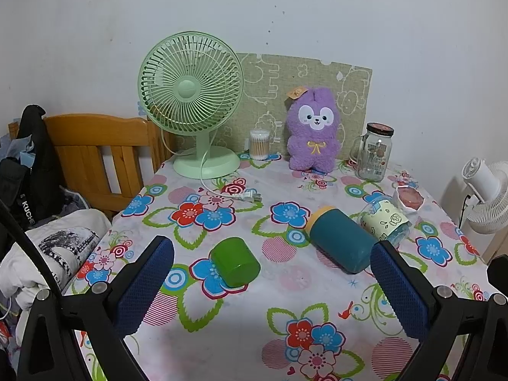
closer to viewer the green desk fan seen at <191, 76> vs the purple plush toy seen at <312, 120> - the green desk fan
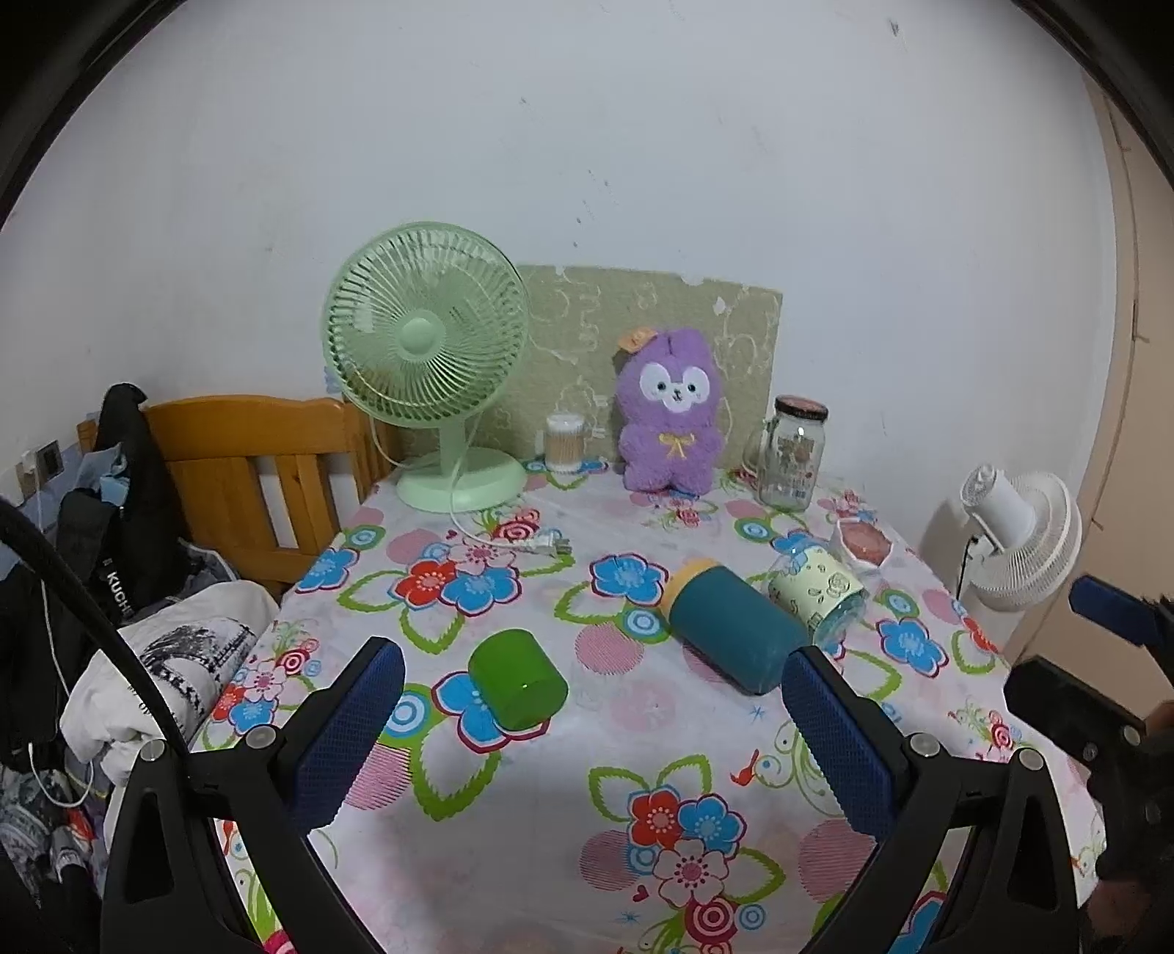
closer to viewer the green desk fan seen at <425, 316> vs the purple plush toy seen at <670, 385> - the green desk fan
